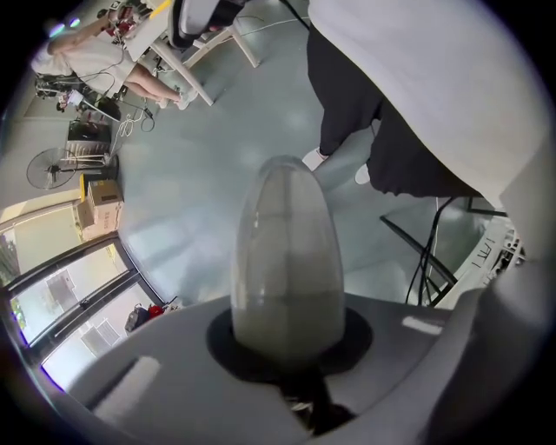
Question: The spot at (229,111) is how far from the spot at (177,151) (cm)? Answer in JSON.
Answer: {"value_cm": 58.0}

Question: Which is the closer of the two, the spot at (371,224) or the spot at (314,106)? Answer in JSON.
Answer: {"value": "spot at (314,106)"}

Question: From where the camera sits, does the spot at (373,271) lie nearer than the spot at (229,111)? Answer in JSON.
Answer: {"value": false}

Question: Tell me the distance from the viewpoint to the spot at (230,216). I need it in cm. Answer in JSON.
Answer: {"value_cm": 100.5}

Question: the spot at (168,207) vs the spot at (177,151), which is further away
Answer in JSON.
Answer: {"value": "spot at (168,207)"}

Question: If I drew a straight line from the spot at (373,271) to the spot at (230,216), how long would it be (cm)? Answer in JSON.
Answer: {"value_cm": 131.8}

Question: Measure how far the spot at (168,207) and the spot at (371,224) are from each other. I need it in cm. Answer in JSON.
Answer: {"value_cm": 181.2}

